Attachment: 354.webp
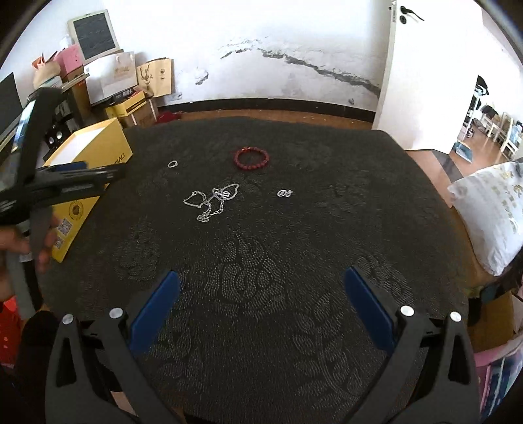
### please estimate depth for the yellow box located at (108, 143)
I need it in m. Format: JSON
{"result_m": 0.306}

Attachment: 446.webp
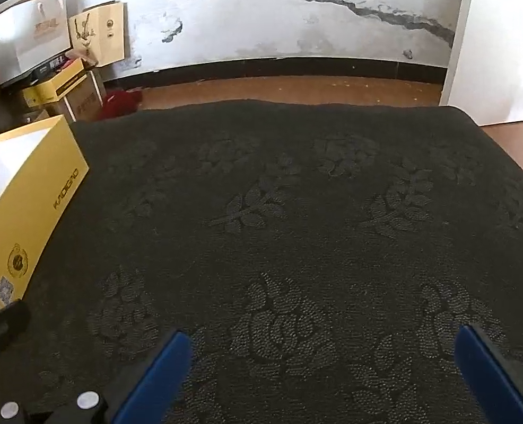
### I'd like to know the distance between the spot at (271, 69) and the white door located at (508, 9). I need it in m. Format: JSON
{"result_m": 1.175}

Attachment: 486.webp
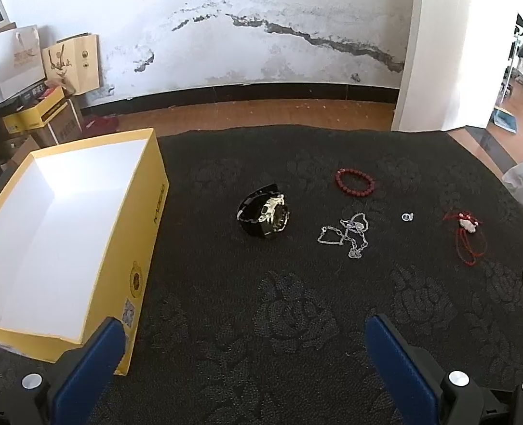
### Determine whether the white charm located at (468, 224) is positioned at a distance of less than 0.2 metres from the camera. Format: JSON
{"result": false}

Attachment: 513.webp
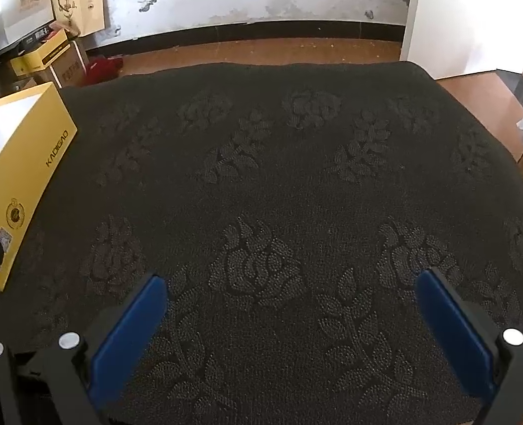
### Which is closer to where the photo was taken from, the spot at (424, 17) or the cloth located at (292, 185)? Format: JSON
{"result": "cloth located at (292, 185)"}

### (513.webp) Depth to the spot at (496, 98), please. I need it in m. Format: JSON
{"result_m": 1.104}

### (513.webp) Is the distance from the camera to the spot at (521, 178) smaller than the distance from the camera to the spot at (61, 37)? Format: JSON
{"result": true}

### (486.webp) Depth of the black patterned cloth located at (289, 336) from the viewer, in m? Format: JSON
{"result_m": 0.295}

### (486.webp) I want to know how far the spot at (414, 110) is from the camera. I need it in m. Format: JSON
{"result_m": 1.221}

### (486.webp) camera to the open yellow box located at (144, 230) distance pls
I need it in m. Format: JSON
{"result_m": 0.339}

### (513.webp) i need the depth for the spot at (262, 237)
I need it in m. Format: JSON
{"result_m": 0.318}

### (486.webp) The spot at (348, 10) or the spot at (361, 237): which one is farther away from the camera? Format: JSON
{"result": "spot at (348, 10)"}

